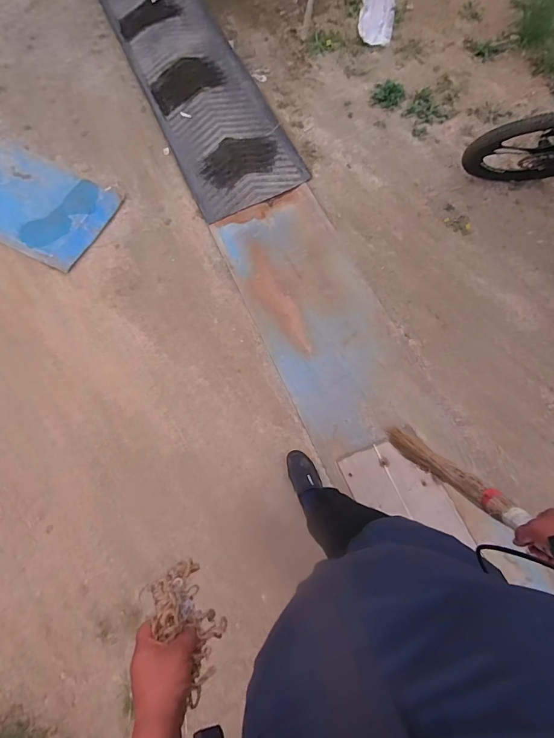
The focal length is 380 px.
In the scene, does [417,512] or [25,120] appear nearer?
[417,512]

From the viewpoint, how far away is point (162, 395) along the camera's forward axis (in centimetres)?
145.1

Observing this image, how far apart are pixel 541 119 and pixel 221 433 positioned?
147.3 cm

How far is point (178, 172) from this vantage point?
5.834 ft

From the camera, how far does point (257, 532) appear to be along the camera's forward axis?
1.28 metres

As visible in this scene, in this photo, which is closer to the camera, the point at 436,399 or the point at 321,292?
the point at 436,399

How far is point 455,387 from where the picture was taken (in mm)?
1377

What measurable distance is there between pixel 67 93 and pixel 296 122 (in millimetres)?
1178

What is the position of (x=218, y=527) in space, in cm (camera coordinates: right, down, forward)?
(-20.0, 54.5, 129.9)

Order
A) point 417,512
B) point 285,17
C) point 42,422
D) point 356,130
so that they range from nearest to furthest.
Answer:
point 417,512 → point 42,422 → point 356,130 → point 285,17

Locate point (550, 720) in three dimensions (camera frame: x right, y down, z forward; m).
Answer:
(0.128, 0.165, 0.177)

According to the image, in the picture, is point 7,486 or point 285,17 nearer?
point 7,486

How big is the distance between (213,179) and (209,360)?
0.90 m

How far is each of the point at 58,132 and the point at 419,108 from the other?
1757 millimetres

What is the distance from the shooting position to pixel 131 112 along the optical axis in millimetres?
1901

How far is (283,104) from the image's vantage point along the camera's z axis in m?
1.90

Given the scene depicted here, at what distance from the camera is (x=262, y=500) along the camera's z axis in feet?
4.27

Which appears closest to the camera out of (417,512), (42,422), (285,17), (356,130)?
(417,512)

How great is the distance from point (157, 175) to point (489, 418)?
5.795ft

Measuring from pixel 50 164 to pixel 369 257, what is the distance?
1575 millimetres

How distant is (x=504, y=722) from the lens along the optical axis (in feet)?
0.60

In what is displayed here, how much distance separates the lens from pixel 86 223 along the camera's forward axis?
171.8cm

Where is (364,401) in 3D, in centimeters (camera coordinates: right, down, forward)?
(31.7, 11.9, 136.4)
